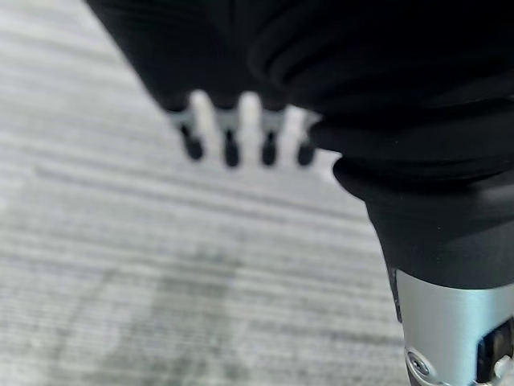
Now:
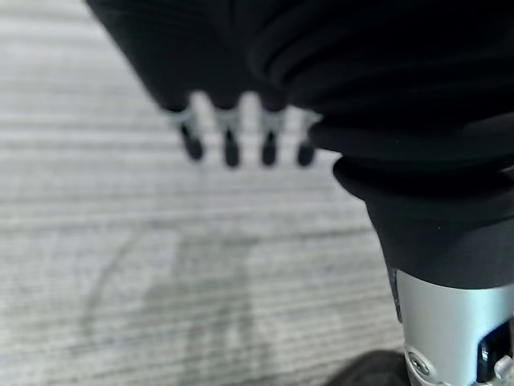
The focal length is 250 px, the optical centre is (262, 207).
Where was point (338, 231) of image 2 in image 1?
[368, 336]
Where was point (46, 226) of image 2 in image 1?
[94, 269]
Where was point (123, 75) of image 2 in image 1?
hidden
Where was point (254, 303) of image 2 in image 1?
out of view
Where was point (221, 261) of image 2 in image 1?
[246, 344]
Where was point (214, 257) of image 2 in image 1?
[240, 338]
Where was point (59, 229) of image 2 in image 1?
[105, 275]
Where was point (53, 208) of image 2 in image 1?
[105, 252]
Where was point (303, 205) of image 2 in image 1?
[336, 298]
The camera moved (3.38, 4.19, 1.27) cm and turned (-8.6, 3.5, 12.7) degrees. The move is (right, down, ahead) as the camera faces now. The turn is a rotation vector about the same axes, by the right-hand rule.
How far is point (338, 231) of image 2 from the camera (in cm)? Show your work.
Same point in image 1: (368, 336)
Lens distortion: small
Corrected for the turn = (368, 336) rotated by (8.6, -3.5, -12.7) degrees = (365, 267)
Shift in y = 267 - 231 = 36 px
Pixels from centre = 267 - 207 = 60 px
Depth = (focal length * move down - pixels from centre * move ahead) / shift = (250 * 4.19 - 60 * 1.27) / 36 = (1047.5 - 76.2) / 36 = 971.3 / 36 = 27.0 cm
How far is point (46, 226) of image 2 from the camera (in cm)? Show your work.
Same point in image 1: (94, 269)
Lens distortion: small
Corrected for the turn = (94, 269) rotated by (8.6, -3.5, -12.7) degrees = (92, 269)
Shift in x = 92 - 46 = 46 px
Pixels from centre = 92 - 262 = -170 px
Depth = (focal length * move right - pixels from centre * move ahead) / shift = (250 * 3.38 - (-170) * 1.27) / 46 = (845 - (-215.9)) / 46 = 1060.9 / 46 = 23.1 cm
